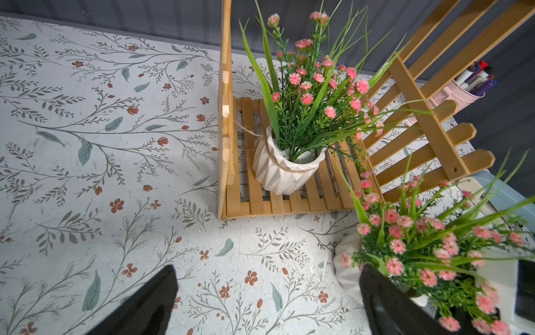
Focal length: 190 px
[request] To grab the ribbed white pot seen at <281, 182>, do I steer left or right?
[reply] Right, that's it.
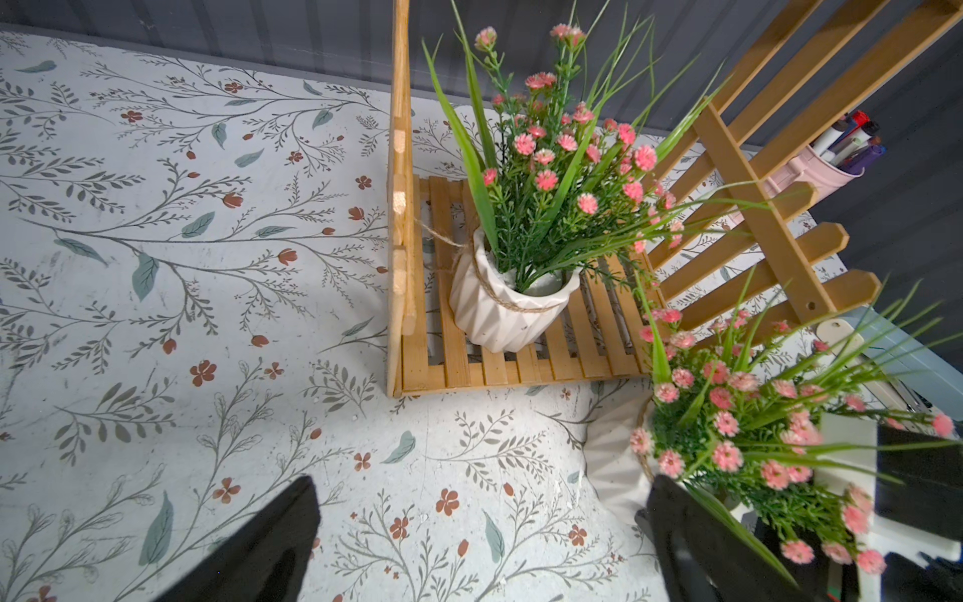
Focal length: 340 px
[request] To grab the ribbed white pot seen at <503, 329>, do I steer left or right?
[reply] Right, that's it.
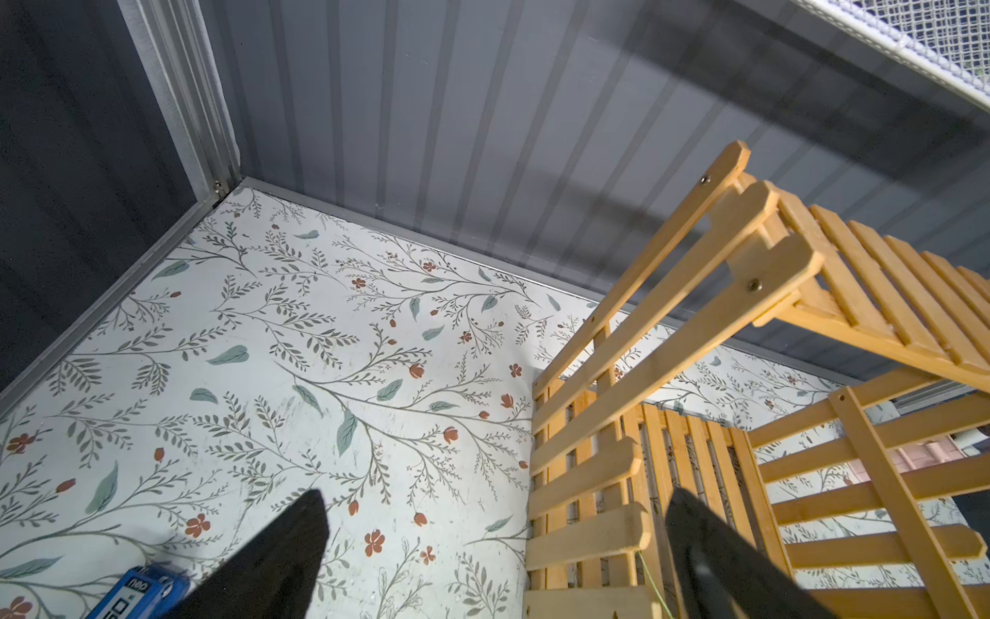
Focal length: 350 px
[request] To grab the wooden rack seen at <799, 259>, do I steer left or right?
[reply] Right, that's it.
